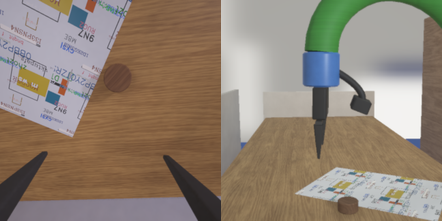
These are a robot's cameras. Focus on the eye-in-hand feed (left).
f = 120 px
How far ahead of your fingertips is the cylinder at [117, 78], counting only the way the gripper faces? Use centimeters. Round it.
9 cm
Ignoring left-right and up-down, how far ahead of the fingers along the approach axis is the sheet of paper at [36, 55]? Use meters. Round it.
0.11 m
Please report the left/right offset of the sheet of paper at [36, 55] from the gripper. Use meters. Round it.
0.10 m to the left
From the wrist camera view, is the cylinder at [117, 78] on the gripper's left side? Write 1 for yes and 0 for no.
0
